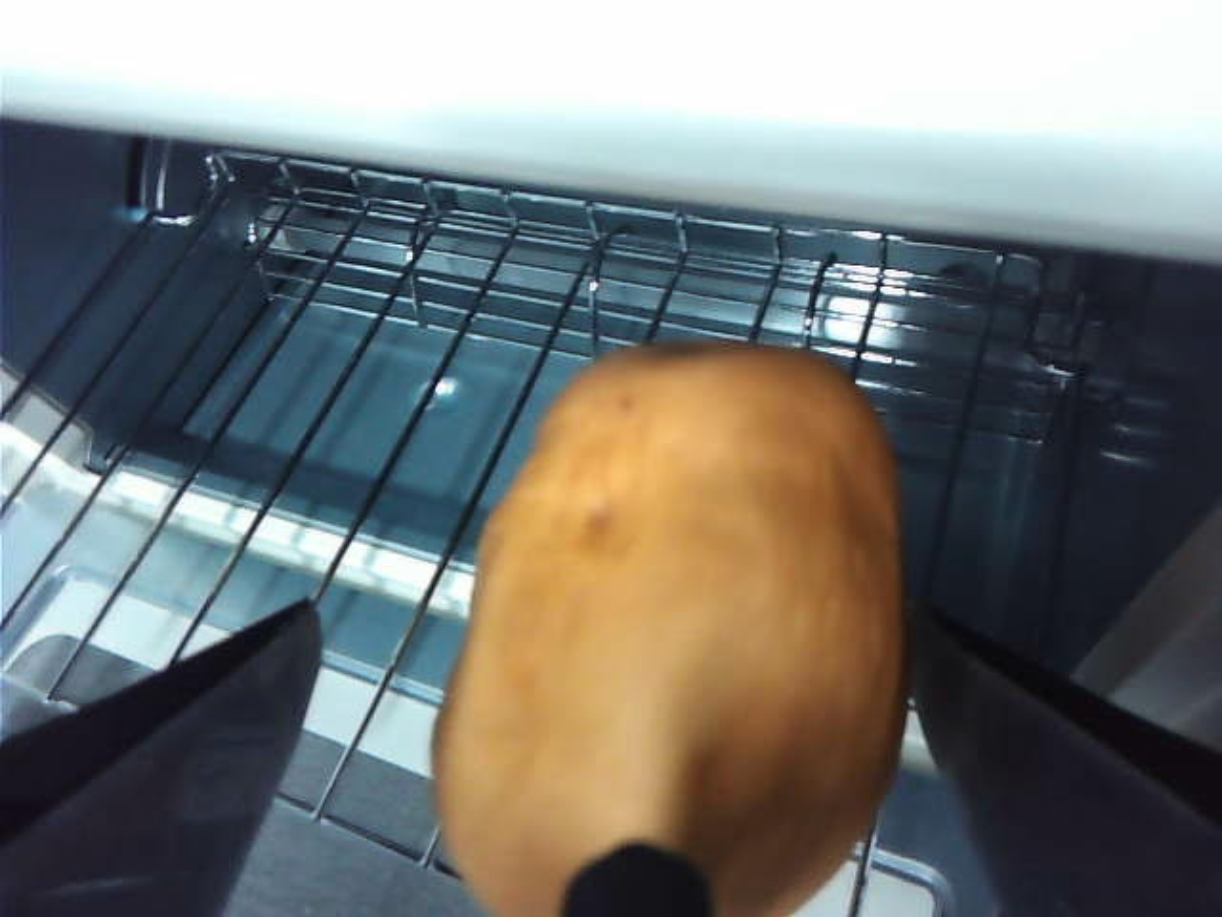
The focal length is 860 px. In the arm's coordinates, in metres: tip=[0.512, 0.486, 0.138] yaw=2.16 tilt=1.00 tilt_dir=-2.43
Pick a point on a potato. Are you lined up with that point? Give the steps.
Potato: pixel (688, 612)
Where the gripper would land if lowered straight down: (625, 622)
Offset right in the image ≈ 0.014 m
Offset up in the image ≈ -0.017 m
Image right, in the arm's axes = (cos(yaw), sin(yaw)) = (cos(2.16), sin(2.16)) = (-0.556, 0.831)
Image up, in the arm's axes = (-sin(yaw), cos(yaw)) = (-0.831, -0.556)
Move = offset right × image right + offset up × image up = 0.014 × (-0.556, 0.831) + (-0.017) × (-0.831, -0.556) = (0.006, 0.021) m
Target = tip + move = (0.512, 0.486) + (0.006, 0.021) = (0.518, 0.507) m
Length of the move = √(0.006² + 0.021²) = 0.022 m
Lined up (within 0.02 m)? 0.022 ≥ 0.02, so no
